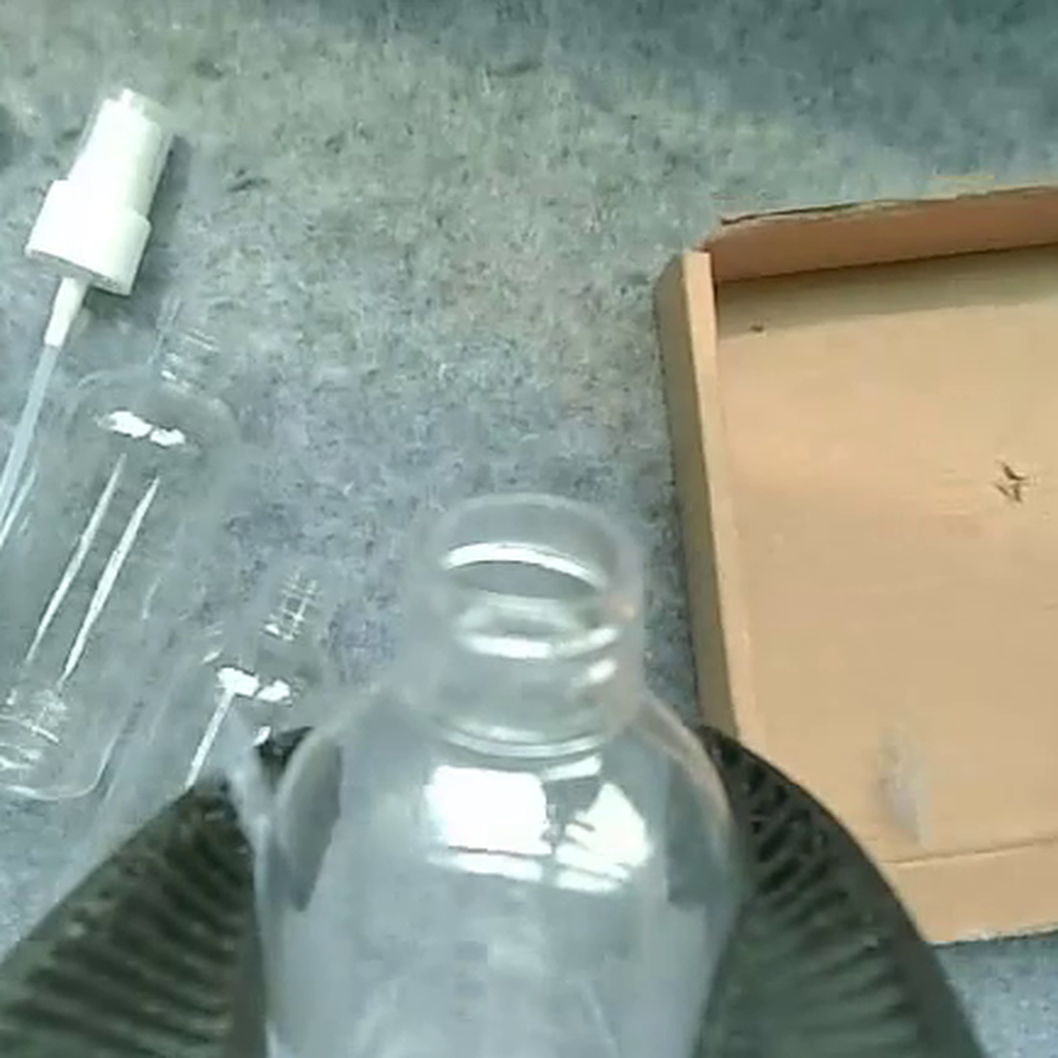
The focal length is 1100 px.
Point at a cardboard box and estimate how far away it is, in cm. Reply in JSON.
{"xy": [961, 527], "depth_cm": 26.4}
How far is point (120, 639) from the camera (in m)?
0.263
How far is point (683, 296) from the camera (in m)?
0.222
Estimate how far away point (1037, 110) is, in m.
0.258
